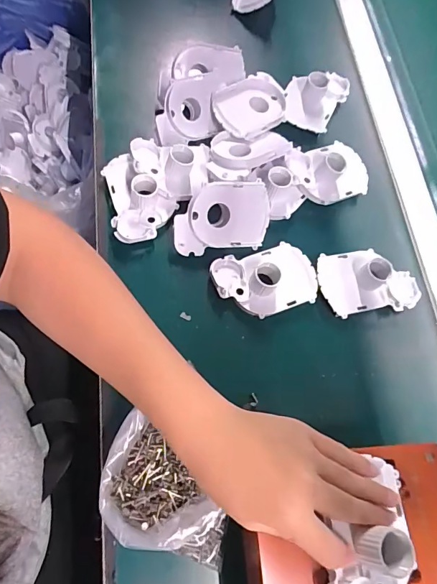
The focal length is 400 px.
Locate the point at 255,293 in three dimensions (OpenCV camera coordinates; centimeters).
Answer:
(3.6, 0.2, 40.2)

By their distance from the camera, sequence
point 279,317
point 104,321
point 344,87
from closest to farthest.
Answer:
point 104,321
point 279,317
point 344,87

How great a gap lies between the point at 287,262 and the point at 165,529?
0.865 feet

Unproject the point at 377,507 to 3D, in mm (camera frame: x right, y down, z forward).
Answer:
(105, 144, 270)

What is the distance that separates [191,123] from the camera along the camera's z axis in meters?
0.458

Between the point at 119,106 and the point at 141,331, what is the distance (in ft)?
1.031

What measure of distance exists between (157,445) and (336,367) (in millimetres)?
188

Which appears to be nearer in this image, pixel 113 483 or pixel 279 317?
pixel 113 483

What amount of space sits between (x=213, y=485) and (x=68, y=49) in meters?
0.753

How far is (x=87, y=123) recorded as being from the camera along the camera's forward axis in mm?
698

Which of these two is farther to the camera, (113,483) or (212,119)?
(212,119)

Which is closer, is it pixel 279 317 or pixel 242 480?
pixel 242 480

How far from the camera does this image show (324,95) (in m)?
0.498

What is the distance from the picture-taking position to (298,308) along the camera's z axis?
1.337 ft

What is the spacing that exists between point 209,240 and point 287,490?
0.819 feet

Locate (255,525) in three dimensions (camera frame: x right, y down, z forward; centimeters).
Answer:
(2.2, 14.4, 24.6)

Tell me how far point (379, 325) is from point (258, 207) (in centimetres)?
17.4

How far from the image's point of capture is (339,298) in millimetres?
414

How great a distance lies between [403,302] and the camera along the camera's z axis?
422 mm

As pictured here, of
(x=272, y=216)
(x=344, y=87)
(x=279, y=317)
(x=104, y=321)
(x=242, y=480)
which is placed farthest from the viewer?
(x=344, y=87)

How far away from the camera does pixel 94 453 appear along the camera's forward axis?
50.8 centimetres

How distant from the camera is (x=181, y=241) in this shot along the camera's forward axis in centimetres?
40.3

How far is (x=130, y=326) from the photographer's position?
294mm
